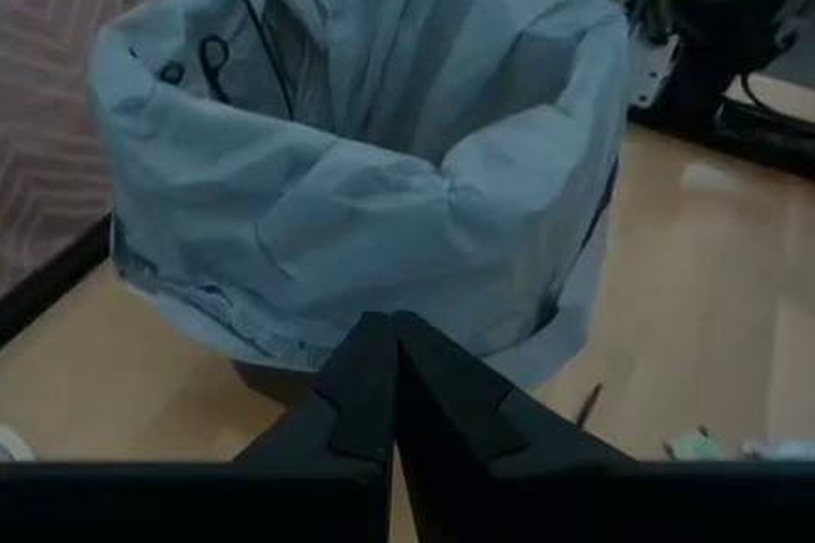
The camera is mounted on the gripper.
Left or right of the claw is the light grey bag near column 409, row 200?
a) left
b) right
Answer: b)
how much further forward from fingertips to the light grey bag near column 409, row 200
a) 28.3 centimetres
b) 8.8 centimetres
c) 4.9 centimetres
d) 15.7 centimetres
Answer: b)
